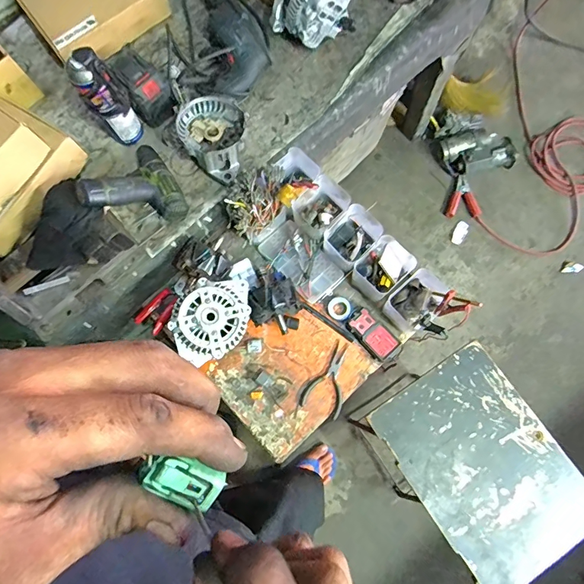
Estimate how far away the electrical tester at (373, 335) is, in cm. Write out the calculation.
Opposite edges: (351, 316), (394, 356)
Physical size parallel to the image plane ≈ 12.2 cm
Size in pixels = √((394 − 351)² + (356 − 316)²) = 59 px
Focal length ≈ 400 px
Distance from the camera = focal length × physical size ÷ size in pixels = 400 × 12.2 ÷ 59 = 82.7 cm
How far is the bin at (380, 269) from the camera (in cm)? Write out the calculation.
Opposite edges: (404, 247), (360, 293)
Physical size parallel to the image plane ≈ 12.8 cm
Size in pixels = √((404 − 360)² + (293 − 247)²) = 64 px
Distance from the camera = focal length × physical size ÷ size in pixels = 400 × 12.8 ÷ 64 = 80.0 cm
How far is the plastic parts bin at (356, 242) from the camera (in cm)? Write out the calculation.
Opposite edges: (372, 215), (330, 259)
Physical size parallel to the image plane ≈ 12.6 cm
Size in pixels = √((372 − 330)² + (259 − 215)²) = 61 px
Distance from the camera = focal length × physical size ÷ size in pixels = 400 × 12.6 ÷ 61 = 82.6 cm
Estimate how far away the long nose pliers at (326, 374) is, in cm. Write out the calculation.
Opposite edges: (338, 342), (329, 420)
Physical size parallel to the image plane ≈ 16.0 cm
Size in pixels = √((338 − 329)² + (420 − 342)²) = 79 px
Distance from the camera = focal length × physical size ÷ size in pixels = 400 × 16.0 ÷ 79 = 81.0 cm
